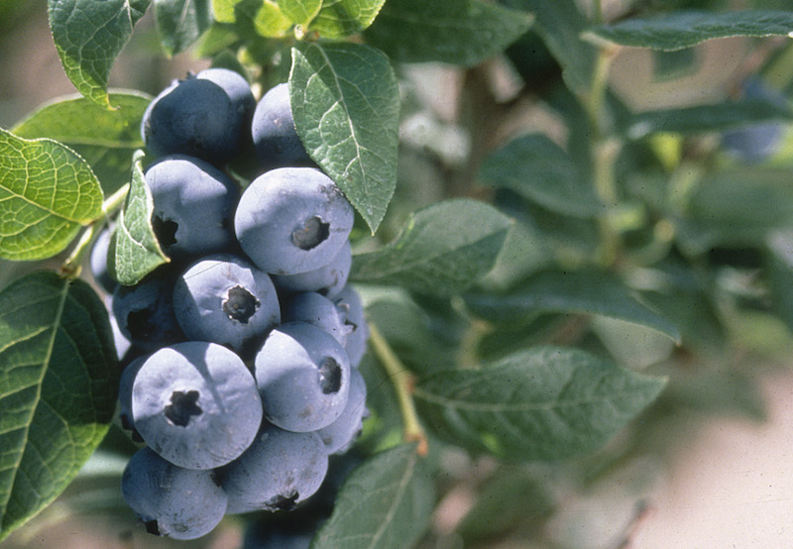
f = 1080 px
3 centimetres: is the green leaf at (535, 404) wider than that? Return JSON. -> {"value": false}
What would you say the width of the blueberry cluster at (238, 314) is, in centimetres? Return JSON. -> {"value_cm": 3.1}
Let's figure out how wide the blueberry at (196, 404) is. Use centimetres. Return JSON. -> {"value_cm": 1.6}
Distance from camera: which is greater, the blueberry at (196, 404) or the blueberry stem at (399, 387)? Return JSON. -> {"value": "blueberry stem"}
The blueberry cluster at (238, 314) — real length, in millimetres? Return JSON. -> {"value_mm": 54}
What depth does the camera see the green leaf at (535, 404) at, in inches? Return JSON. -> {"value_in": 6.7}
